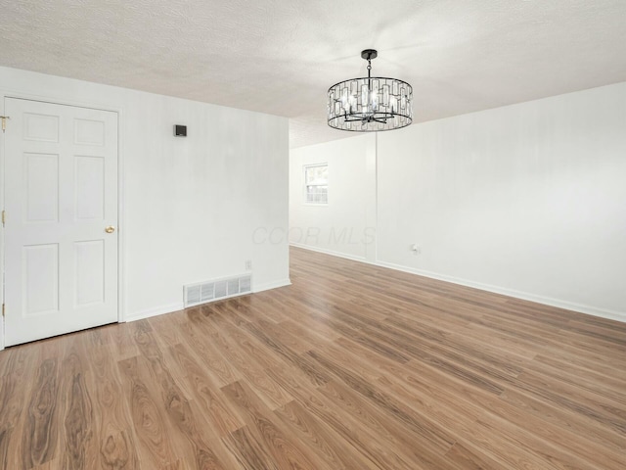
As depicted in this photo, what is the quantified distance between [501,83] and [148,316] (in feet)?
14.7

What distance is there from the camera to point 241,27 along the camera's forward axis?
2141 millimetres

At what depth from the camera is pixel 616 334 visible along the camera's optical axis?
3082 millimetres

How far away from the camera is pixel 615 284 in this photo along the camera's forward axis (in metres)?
3.43

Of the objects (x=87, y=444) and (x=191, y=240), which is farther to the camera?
(x=191, y=240)

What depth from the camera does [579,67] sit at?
2.82 meters

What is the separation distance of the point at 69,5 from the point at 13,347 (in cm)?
282

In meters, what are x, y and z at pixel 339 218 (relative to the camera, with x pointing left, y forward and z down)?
(-0.58, 6.81, -0.35)

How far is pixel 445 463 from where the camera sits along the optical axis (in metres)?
1.58

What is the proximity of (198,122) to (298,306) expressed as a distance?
251 centimetres

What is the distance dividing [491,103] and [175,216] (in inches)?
161

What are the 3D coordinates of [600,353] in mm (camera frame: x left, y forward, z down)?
(-2468, 2703, 1022)

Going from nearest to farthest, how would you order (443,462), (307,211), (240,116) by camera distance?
(443,462) → (240,116) → (307,211)

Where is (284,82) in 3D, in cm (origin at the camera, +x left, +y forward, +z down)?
(29, 315, -152)

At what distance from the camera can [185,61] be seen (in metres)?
2.65

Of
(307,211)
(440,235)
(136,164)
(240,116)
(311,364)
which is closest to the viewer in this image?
(311,364)

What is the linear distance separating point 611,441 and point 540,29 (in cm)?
259

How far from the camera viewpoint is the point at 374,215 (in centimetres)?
598

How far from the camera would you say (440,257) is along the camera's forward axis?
195 inches

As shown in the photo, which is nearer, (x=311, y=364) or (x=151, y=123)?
(x=311, y=364)

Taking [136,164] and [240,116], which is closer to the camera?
[136,164]

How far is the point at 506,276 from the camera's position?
4242 mm

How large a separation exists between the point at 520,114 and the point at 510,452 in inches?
152
